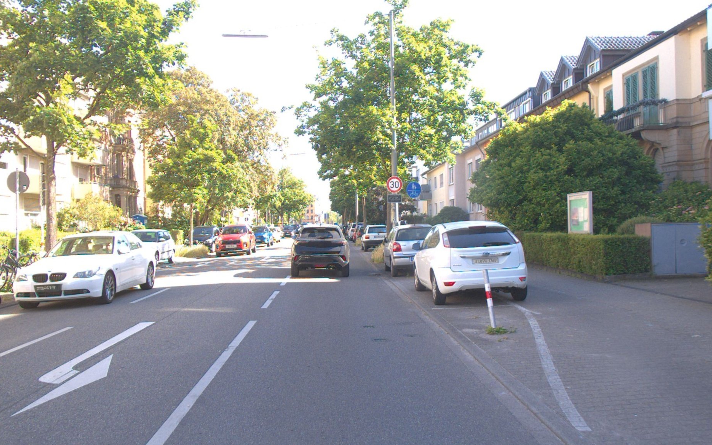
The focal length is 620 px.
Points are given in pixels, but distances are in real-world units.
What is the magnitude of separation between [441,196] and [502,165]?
5258 centimetres

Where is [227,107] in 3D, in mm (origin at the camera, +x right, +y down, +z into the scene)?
(-10948, -9391, 53077)

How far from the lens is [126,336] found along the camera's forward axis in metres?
8.64

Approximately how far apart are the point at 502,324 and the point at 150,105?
1570 centimetres

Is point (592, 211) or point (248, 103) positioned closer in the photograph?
point (592, 211)

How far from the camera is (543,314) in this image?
31.7 ft

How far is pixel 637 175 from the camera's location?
780 inches

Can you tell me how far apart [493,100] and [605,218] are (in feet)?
21.5

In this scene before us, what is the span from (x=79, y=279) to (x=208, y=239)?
26.2 m

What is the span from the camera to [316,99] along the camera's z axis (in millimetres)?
26917

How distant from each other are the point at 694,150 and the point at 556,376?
65.6 feet

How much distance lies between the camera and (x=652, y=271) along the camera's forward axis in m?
13.9

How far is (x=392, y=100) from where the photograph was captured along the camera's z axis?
87.2 ft

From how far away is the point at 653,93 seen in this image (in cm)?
2446

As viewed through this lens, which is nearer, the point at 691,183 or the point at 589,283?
the point at 589,283

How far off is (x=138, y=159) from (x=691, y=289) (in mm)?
60039

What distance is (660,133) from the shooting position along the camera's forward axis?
23.3 metres

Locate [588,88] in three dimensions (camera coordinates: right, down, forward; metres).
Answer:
(11.92, -6.54, 31.67)

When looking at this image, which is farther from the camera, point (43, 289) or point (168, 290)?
point (168, 290)

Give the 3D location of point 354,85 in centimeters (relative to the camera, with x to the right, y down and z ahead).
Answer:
(-7, -544, 2590)

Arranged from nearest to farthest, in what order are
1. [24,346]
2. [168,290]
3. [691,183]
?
1. [24,346]
2. [168,290]
3. [691,183]

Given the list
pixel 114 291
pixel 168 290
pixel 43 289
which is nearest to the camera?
pixel 43 289

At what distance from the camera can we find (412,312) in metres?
10.7
